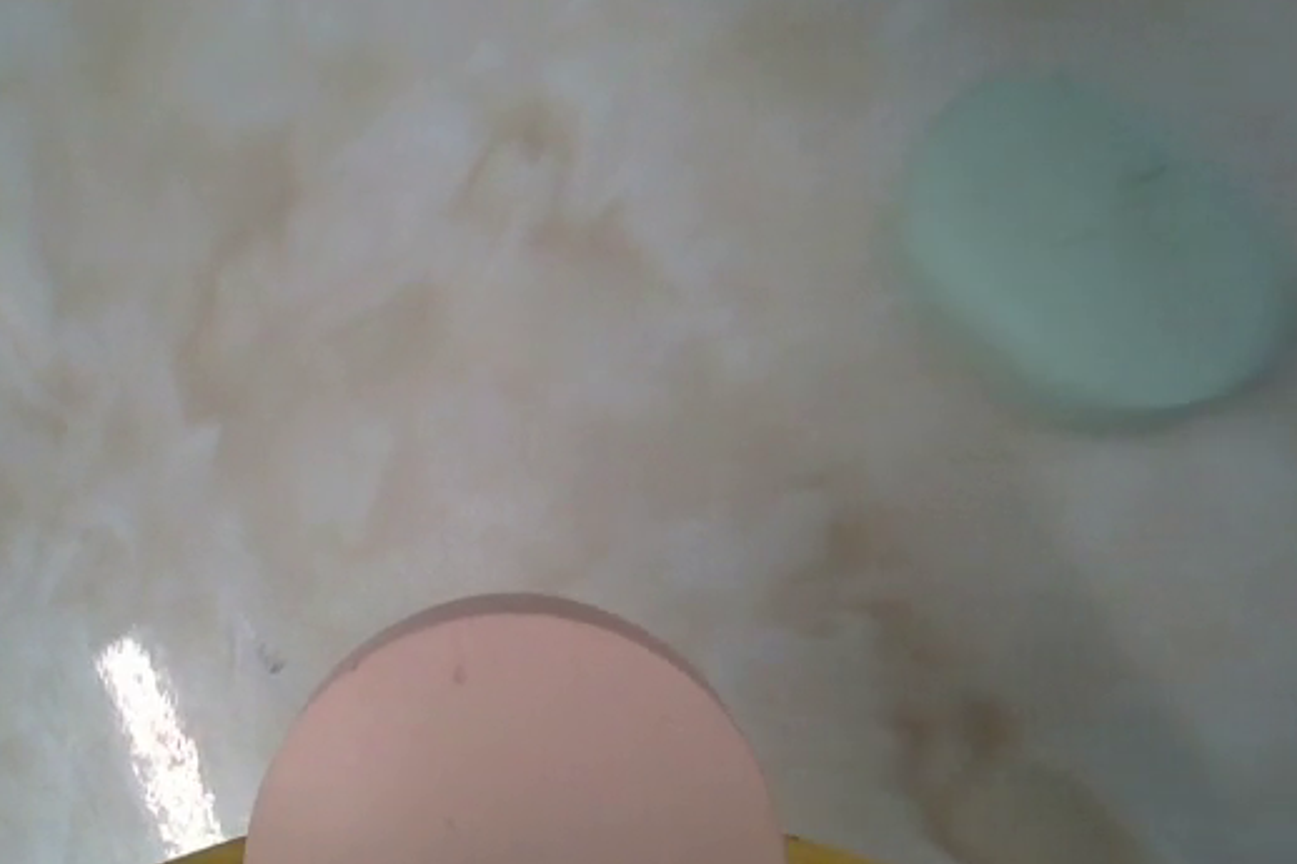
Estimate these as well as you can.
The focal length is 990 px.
In comparison with the green case at column 1085, row 249, is the pink oval charging case at column 512, row 830 positioned left or right in the photo?
left
Image-space vertical direction of the pink oval charging case at column 512, row 830 relative to the green case at column 1085, row 249: up or down?
down
to bring the pink oval charging case at column 512, row 830 to the green case at column 1085, row 249, closer to camera or farther from camera?
farther
